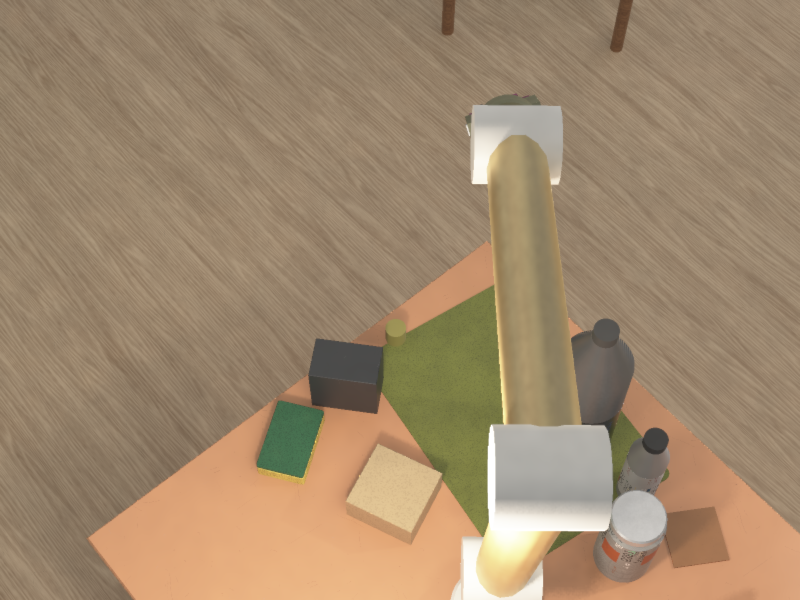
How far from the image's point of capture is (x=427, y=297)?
72.56 inches

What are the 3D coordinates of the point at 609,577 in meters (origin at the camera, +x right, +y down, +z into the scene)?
(0.264, 0.350, 1.623)

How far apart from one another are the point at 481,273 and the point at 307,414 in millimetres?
341

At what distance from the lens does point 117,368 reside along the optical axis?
2.47m

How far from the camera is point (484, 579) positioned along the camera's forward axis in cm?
138.8

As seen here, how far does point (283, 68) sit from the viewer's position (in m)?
2.85

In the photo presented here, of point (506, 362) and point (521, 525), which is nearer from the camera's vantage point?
point (521, 525)

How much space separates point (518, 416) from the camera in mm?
1018

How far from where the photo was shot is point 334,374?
1677 millimetres

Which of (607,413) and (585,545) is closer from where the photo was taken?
(607,413)

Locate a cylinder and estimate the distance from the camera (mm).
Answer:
(395, 332), 1780 mm

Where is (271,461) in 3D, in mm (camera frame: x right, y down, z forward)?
(-168, 211, 1683)

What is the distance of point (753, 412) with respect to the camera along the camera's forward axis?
242.8 cm

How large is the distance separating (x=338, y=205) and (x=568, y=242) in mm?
479

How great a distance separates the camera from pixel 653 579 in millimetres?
1633

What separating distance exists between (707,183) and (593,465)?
1.84 m

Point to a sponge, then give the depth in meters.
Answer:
(290, 442), 1.696 meters

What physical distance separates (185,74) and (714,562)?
5.587 feet

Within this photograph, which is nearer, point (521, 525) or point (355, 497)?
point (521, 525)
